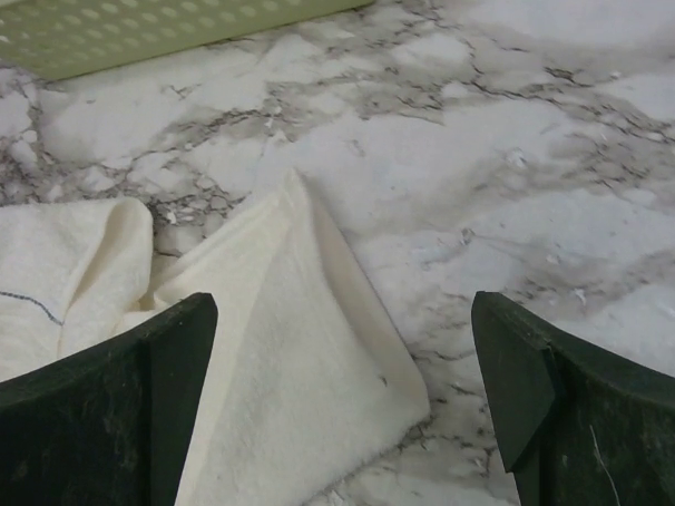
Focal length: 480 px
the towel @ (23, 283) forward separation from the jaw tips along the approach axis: 4 inches.
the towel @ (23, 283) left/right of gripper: Left.
